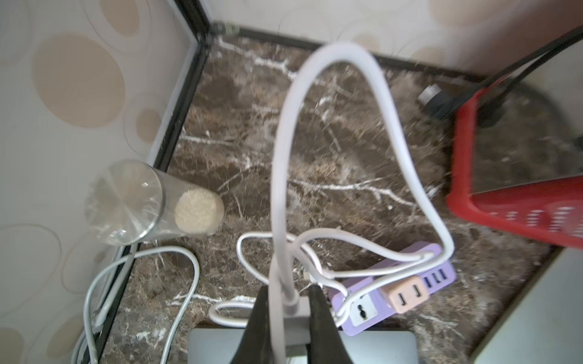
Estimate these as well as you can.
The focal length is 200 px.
Question: What is the length of the plug near <405, 293> at its widest or tallest, whichever is longer? Give it in inches. Number only.
Answer: 1.8

